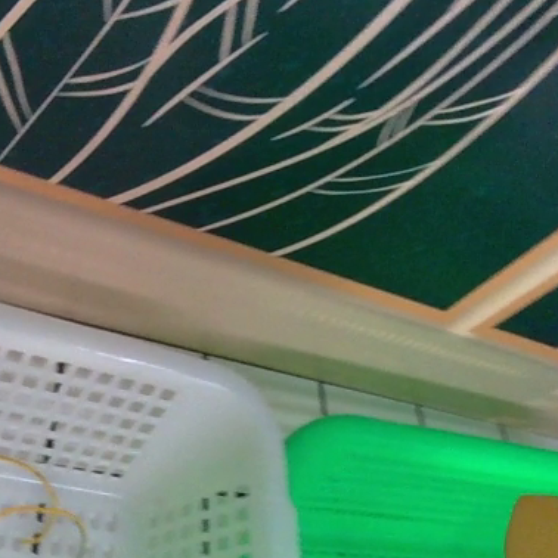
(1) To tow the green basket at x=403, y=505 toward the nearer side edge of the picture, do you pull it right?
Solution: yes
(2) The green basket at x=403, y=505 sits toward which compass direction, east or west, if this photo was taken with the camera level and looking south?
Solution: west
